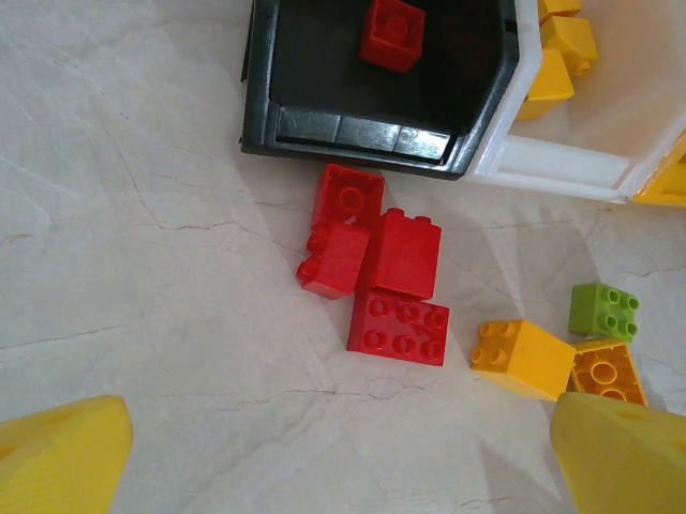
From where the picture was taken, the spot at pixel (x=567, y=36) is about 26.9 centimetres away.
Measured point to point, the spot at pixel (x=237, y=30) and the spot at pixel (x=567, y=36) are 20.8 centimetres apart.
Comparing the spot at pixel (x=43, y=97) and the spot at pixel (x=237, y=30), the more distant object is the spot at pixel (x=237, y=30).
